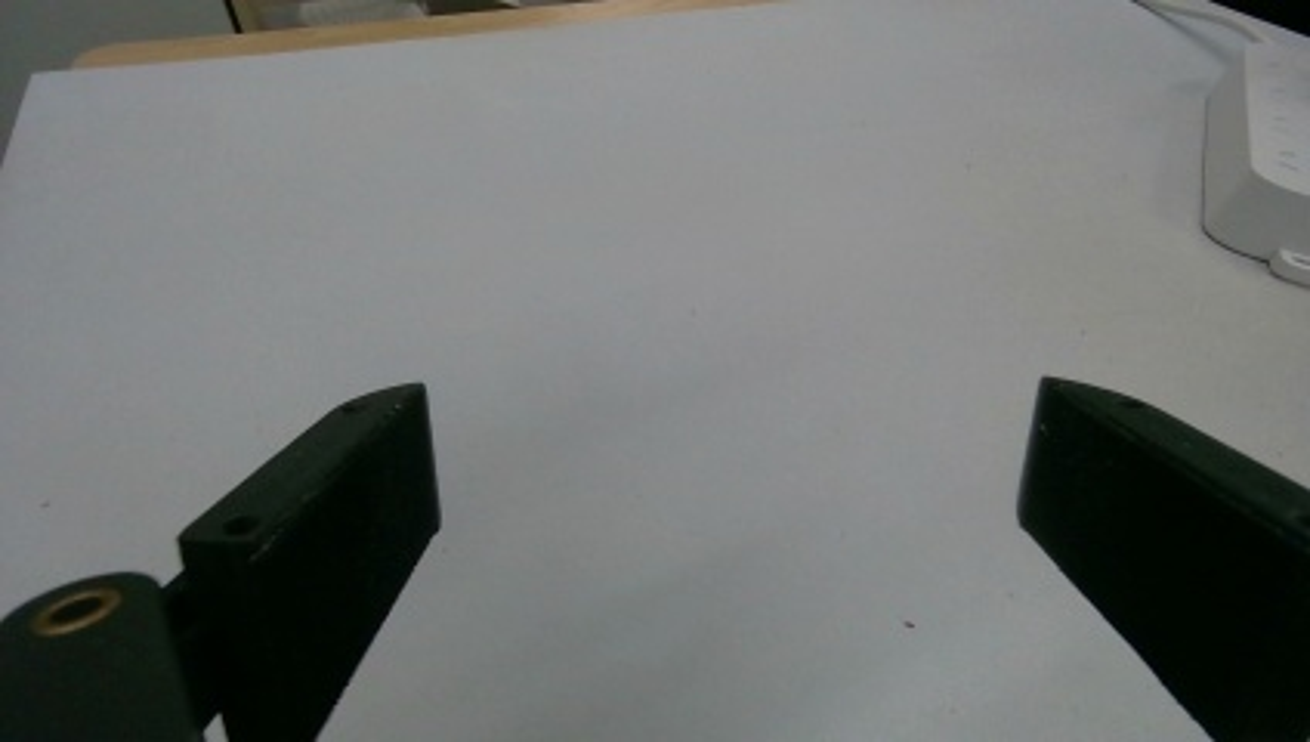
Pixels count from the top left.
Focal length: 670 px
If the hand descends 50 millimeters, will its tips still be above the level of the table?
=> Yes
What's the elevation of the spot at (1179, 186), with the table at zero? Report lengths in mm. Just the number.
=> 0
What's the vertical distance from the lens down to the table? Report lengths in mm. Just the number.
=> 154
